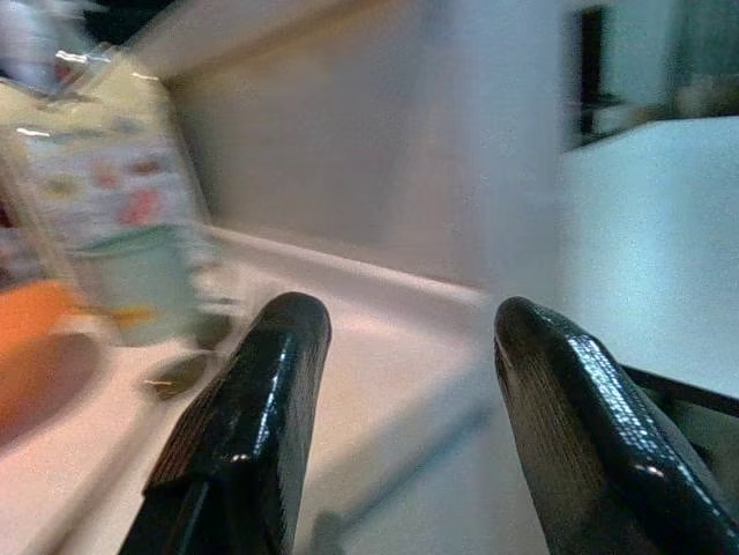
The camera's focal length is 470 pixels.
Estimate the camera's range to point (313, 35). Approx. 30.5cm.
Between point (527, 360) and point (201, 305), what's closest to the camera? Point (527, 360).
What's the z-distance of point (21, 446) from the camera? Approx. 26.4cm.
depth check: point (119, 190) beyond point (394, 238)? Answer yes or no. Yes.
Point (408, 443): more than 60cm from the lens or not? Answer yes or no. No.
